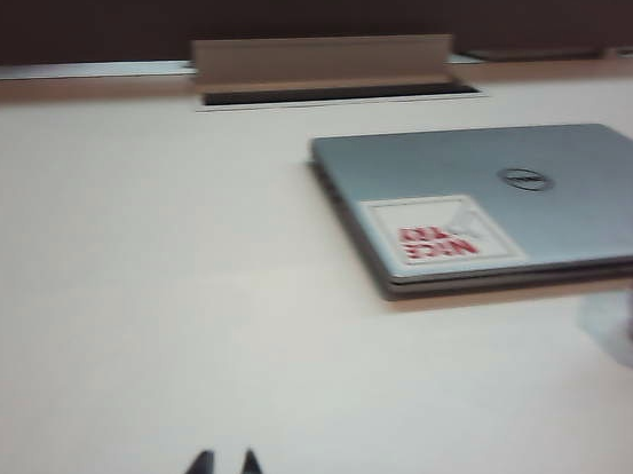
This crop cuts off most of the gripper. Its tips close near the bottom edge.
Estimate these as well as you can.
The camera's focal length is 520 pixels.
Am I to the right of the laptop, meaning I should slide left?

no

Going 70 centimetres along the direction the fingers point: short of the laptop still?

no

